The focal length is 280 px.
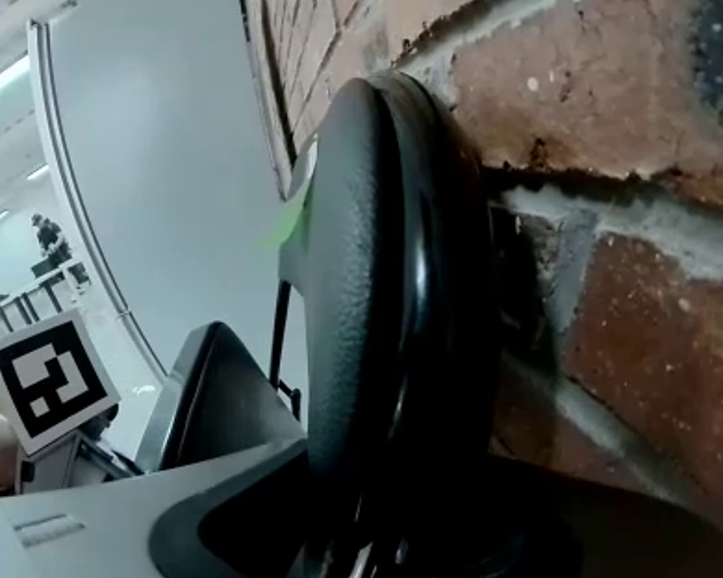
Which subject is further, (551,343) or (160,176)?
(160,176)

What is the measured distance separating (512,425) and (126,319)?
0.89 meters

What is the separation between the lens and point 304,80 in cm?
33.8

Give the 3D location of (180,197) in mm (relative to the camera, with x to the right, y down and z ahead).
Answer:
(-426, -222, 587)

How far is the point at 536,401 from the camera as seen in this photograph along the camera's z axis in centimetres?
9.1

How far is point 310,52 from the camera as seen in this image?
10.67 inches

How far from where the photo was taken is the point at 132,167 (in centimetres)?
52.5

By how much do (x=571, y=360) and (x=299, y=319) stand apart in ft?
2.53

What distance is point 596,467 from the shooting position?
64 millimetres

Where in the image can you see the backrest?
[366, 286]

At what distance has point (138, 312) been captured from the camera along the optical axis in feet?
2.10

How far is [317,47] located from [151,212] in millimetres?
571

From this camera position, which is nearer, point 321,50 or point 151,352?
point 321,50

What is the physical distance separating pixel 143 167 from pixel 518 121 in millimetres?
759

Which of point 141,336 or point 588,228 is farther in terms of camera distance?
point 141,336

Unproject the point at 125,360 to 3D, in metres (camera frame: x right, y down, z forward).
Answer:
(-0.721, 0.207, 0.690)

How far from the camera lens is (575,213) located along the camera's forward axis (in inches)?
2.43

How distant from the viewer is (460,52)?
78 mm
